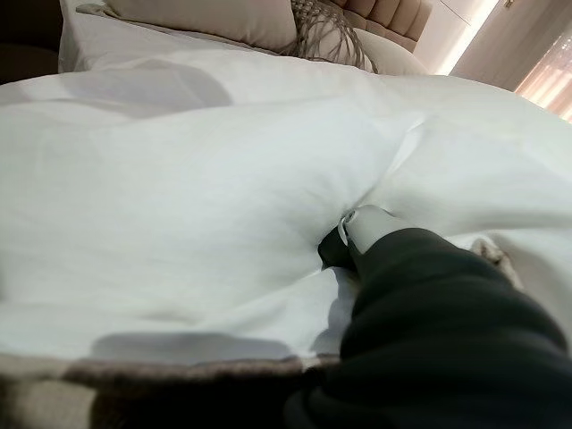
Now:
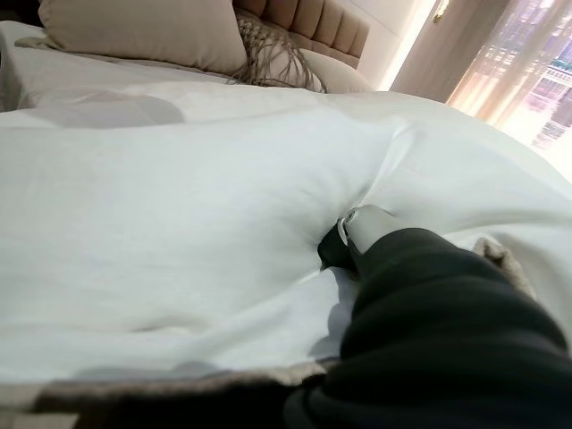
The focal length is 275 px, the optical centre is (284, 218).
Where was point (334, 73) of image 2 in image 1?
[387, 55]
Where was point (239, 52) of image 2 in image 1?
[289, 28]
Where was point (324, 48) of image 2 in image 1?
[380, 29]
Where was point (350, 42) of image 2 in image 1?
[409, 24]
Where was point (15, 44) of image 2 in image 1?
[76, 10]
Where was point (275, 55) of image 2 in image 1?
[326, 33]
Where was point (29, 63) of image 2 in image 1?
[87, 28]
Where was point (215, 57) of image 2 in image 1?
[264, 32]
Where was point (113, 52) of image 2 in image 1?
[166, 22]
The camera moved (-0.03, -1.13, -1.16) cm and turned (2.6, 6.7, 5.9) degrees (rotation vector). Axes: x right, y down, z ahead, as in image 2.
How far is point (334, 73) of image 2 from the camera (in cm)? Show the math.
In image 1: (387, 55)
Lens distortion: small
With the camera's turn undone = (387, 55) rotated by (-2.6, -6.7, -5.9) degrees = (334, 69)
Shift in y = 69 - 73 = -4 px, too small to triangulate
Estimated depth: about 126.4 cm
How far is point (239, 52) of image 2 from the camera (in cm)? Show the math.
In image 1: (289, 28)
Lens distortion: small
With the camera's turn undone = (289, 28) rotated by (-2.6, -6.7, -5.9) degrees = (239, 46)
Shift in y = 46 - 52 = -6 px, too small to triangulate
Estimated depth: about 91.9 cm
